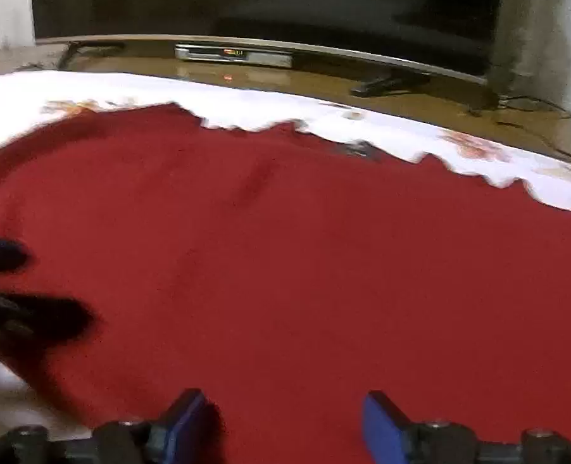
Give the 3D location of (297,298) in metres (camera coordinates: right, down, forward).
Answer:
(0.005, 0.028, 0.200)

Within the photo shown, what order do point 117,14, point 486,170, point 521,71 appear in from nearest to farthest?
point 486,170
point 521,71
point 117,14

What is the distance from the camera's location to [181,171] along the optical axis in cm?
28.5

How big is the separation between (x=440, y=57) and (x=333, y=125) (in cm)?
50.2

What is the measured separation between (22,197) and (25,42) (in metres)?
1.609

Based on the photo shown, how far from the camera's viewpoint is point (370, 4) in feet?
2.578

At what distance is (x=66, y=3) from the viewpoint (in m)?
1.028

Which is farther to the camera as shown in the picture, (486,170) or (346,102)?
(346,102)

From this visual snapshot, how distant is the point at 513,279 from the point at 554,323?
35 mm

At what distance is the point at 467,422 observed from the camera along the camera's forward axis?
0.144 metres

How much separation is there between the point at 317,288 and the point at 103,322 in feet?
0.303

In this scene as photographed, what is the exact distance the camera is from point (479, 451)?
0.083 m

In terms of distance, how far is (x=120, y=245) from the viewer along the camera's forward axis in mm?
222

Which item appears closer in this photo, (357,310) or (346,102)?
(357,310)

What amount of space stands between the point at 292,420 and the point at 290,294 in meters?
0.066

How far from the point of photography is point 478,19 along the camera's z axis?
2.359 feet

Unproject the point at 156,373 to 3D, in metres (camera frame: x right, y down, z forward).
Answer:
(-0.046, 0.049, 0.158)

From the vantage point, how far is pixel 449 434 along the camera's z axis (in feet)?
0.290

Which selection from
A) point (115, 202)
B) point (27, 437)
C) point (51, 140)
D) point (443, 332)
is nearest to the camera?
point (27, 437)

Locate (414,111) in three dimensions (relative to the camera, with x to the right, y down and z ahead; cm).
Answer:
(21.4, -20.5, 75.5)

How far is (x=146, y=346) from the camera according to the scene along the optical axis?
0.169 metres

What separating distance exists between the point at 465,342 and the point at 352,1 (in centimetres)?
78.0

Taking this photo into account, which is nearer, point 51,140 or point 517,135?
point 51,140
